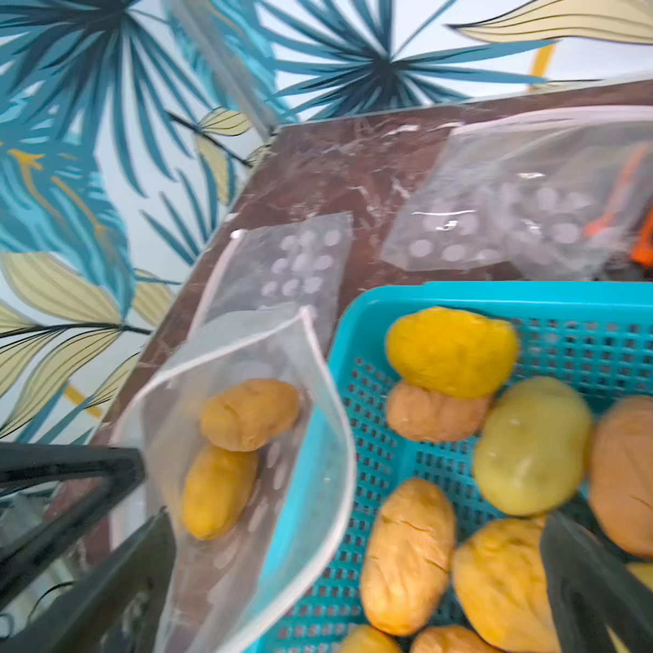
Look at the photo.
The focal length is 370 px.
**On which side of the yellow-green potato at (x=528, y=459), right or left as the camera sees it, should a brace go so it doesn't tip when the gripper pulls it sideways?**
left

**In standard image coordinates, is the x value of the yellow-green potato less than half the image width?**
no

